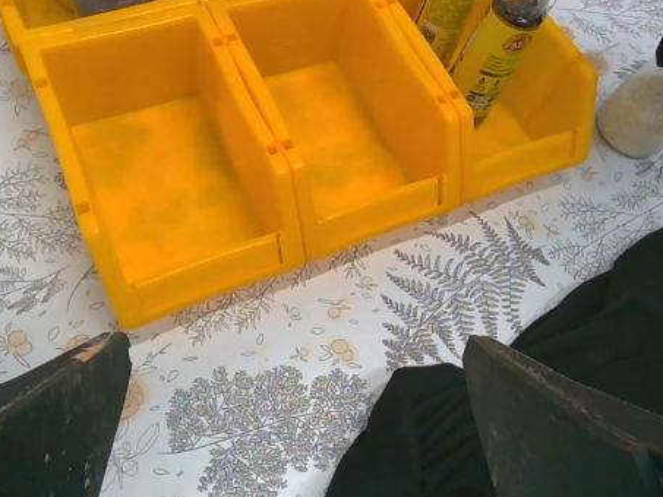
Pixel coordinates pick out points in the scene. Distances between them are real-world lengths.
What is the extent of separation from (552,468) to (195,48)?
370mm

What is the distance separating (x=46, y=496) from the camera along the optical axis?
9.9 centimetres

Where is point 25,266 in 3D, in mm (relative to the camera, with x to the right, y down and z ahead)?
(-198, 12, 360)

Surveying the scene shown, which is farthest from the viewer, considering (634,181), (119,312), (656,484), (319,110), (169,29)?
(634,181)

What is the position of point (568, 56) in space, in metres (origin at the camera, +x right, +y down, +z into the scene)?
(0.170, -0.138, 0.428)

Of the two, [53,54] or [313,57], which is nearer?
[53,54]

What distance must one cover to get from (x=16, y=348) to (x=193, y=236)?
131mm

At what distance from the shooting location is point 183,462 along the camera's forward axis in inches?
12.87

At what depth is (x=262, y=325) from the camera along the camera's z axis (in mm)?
374

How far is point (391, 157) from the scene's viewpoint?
448 millimetres

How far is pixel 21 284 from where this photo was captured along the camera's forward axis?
354 millimetres

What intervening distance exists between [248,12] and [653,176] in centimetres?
35.7

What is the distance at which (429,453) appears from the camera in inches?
12.87

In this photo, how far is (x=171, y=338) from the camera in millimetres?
358

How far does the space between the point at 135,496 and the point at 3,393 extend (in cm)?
25.2

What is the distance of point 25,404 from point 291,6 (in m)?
0.37

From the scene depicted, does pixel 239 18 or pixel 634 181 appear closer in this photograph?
pixel 239 18

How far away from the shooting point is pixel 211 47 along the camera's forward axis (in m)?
0.37

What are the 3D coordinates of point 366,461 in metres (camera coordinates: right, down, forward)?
(0.020, 0.119, 0.316)

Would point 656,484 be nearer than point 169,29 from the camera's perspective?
Yes

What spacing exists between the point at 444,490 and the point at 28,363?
0.26m

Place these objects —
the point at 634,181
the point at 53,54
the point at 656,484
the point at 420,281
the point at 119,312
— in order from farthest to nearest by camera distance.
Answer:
1. the point at 634,181
2. the point at 420,281
3. the point at 53,54
4. the point at 119,312
5. the point at 656,484

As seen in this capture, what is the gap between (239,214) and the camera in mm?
403
